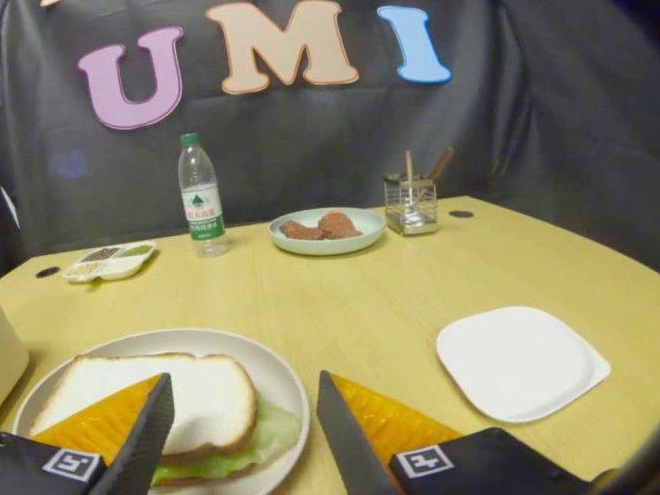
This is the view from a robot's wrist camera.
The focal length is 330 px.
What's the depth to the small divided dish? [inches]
19.3 inches
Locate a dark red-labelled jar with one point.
not found
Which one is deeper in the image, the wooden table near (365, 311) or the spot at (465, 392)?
the wooden table near (365, 311)
